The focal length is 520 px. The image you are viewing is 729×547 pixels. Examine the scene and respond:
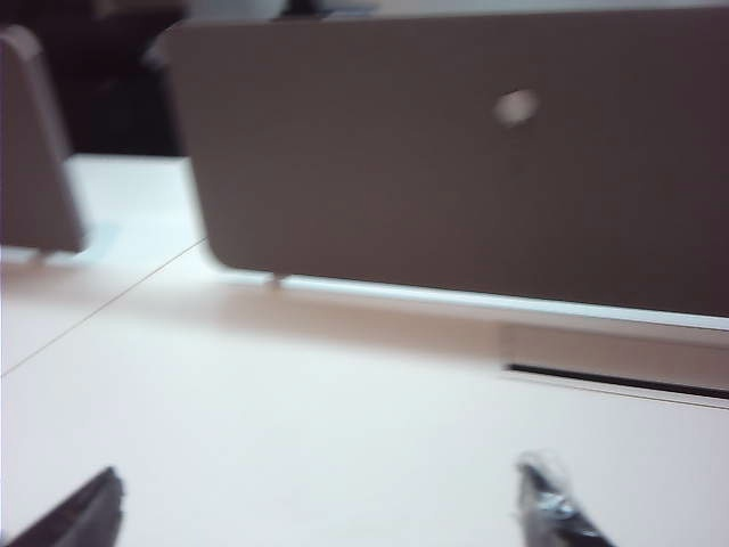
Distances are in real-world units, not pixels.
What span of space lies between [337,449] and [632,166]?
0.416 meters

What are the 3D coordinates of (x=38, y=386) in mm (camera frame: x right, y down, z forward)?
(-344, 119, 537)

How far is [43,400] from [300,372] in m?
0.252

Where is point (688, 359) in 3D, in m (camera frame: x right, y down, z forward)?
(0.343, 0.095, 0.563)

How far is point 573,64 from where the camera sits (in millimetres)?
523

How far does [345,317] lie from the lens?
2.166 feet

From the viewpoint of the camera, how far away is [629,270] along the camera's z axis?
59.9 cm

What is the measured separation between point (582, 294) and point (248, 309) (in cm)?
42.0

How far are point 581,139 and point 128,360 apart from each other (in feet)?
1.800

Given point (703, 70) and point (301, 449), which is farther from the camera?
point (703, 70)

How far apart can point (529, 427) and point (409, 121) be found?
34.5cm

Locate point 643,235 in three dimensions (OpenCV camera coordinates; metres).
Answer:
(0.302, -0.041, 0.578)

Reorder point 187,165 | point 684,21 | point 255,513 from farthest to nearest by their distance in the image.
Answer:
point 187,165 → point 684,21 → point 255,513

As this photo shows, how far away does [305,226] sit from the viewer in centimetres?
67.2

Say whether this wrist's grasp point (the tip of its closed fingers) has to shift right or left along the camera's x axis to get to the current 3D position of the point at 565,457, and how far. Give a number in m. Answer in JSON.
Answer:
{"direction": "right", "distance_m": 0.172}

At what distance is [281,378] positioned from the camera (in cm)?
54.2

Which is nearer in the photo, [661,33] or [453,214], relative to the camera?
[661,33]

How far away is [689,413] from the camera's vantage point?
48.5 cm

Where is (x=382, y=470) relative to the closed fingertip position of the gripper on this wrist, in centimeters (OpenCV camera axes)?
(1.8, 12.6, 33.1)

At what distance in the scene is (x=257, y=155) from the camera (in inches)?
25.21

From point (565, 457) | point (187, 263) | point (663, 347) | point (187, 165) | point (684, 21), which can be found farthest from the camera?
point (187, 263)

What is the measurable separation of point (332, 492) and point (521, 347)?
0.287m

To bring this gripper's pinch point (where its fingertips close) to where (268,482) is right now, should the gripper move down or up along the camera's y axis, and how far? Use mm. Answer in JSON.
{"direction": "down", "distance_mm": 131}

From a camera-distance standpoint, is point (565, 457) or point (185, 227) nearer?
point (565, 457)

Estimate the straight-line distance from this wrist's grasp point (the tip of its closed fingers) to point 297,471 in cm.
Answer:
35.8

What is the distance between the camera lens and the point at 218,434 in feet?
1.537

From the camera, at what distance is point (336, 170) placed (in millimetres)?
628
